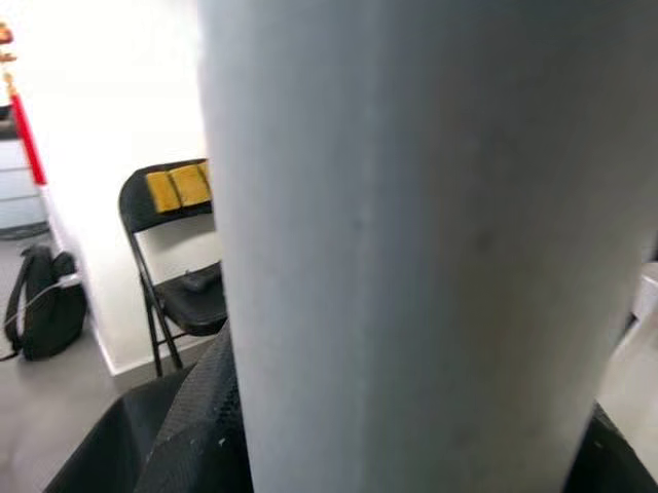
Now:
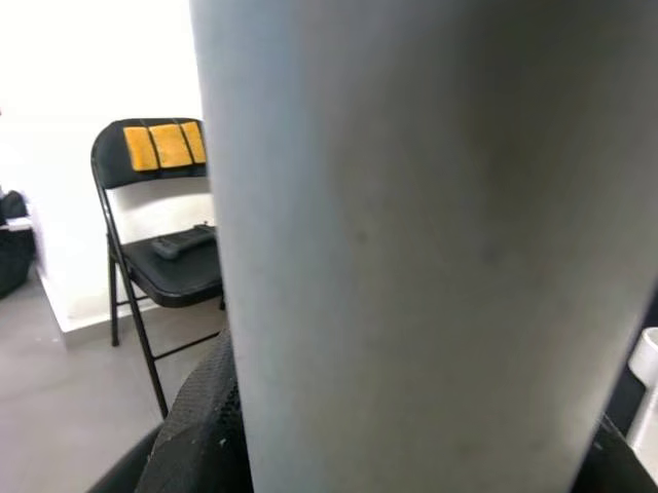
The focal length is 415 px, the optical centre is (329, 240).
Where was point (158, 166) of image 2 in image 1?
[180, 206]
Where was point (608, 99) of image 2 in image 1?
out of view
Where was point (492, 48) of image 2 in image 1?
out of view
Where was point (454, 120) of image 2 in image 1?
out of view
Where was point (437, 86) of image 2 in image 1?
out of view
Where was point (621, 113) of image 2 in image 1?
out of view
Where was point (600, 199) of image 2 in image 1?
out of view
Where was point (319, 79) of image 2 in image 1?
out of view
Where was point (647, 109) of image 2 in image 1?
out of view
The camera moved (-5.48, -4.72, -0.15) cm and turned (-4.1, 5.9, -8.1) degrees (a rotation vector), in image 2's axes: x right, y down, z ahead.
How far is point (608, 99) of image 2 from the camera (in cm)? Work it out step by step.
Match in image 1: out of view, so can't triangulate
Estimated depth ≈ 4.6 cm
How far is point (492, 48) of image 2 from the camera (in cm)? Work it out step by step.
Match in image 1: out of view, so can't triangulate
Estimated depth ≈ 4.3 cm
